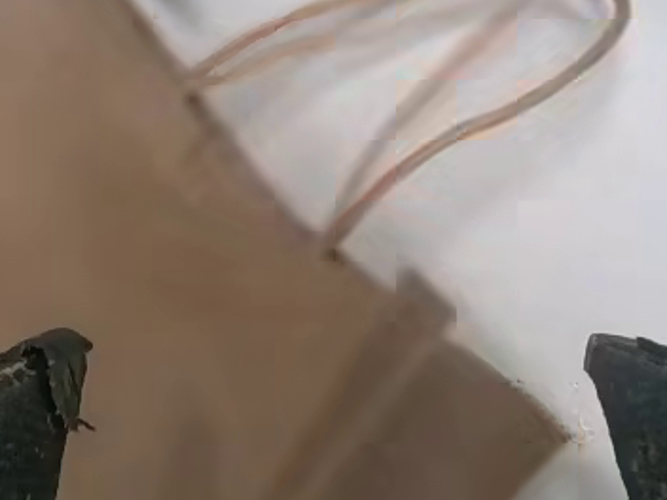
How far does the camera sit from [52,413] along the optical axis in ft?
0.291

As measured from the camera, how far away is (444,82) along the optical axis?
0.682 feet

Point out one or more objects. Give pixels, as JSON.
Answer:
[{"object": "bag", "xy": [10, 309]}]

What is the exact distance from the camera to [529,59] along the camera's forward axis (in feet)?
0.667

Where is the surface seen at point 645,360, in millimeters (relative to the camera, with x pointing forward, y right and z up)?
(91, 37, -13)

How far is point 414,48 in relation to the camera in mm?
213

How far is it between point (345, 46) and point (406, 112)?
0.093 ft

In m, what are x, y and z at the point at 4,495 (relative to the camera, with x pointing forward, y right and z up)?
(0.071, -0.033, -0.025)

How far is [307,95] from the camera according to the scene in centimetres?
21.7

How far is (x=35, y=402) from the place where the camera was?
0.270 feet

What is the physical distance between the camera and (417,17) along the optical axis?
0.215 m

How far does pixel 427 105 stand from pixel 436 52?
16 mm

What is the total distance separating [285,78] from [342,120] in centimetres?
2.3

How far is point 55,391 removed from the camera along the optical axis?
90 mm
